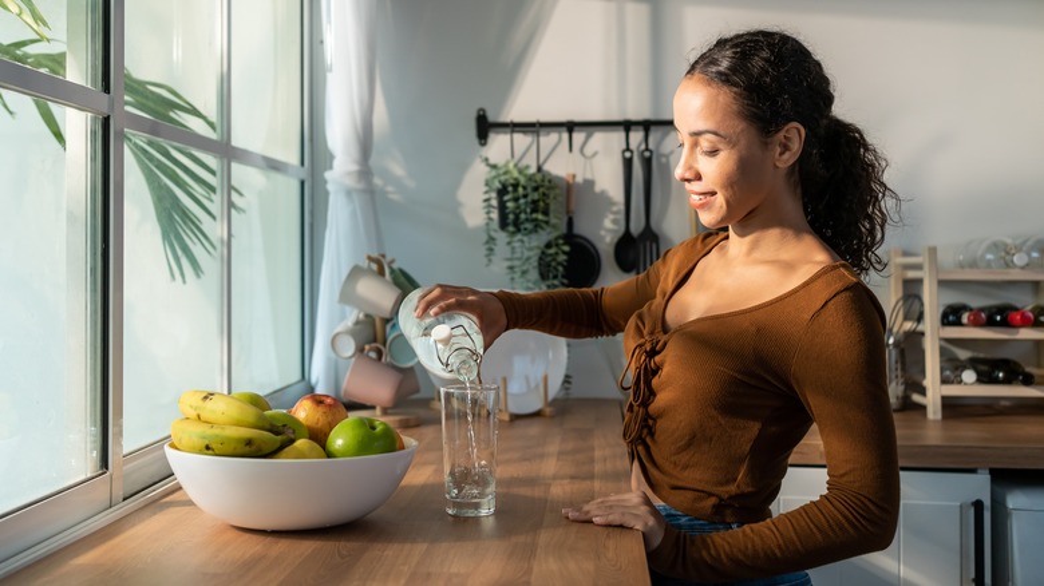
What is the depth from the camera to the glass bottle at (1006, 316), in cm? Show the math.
Opposite edges: (983, 314), (1034, 316)
True size parallel to the image plane ≈ 12.4 cm
Size in the image = √((1034 - 983)² + (316 - 314)²) = 51 px
Focal length ≈ 1000 px
Depth = focal length · true size / size in the image = 1000 · 12.4 / 51 = 243.1 cm
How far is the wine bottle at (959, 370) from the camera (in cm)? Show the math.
Opposite edges: (940, 373), (977, 374)
True size parallel to the image plane ≈ 9.0 cm
Size in the image = √((977 - 940)² + (374 - 373)²) = 37 px
Depth = focal length · true size / size in the image = 1000 · 9.0 / 37 = 243.2 cm
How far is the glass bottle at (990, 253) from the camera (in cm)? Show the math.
Opposite edges: (957, 256), (1031, 257)
True size parallel to the image plane ≈ 18.9 cm
Size in the image = √((1031 - 957)² + (257 - 256)²) = 74 px
Depth = focal length · true size / size in the image = 1000 · 18.9 / 74 = 255.4 cm
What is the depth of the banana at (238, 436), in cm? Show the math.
Opposite edges: (171, 425), (289, 442)
True size parallel to the image plane ≈ 14.3 cm
Size in the image = √((289 - 171)² + (442 - 425)²) = 119 px
Depth = focal length · true size / size in the image = 1000 · 14.3 / 119 = 120.2 cm
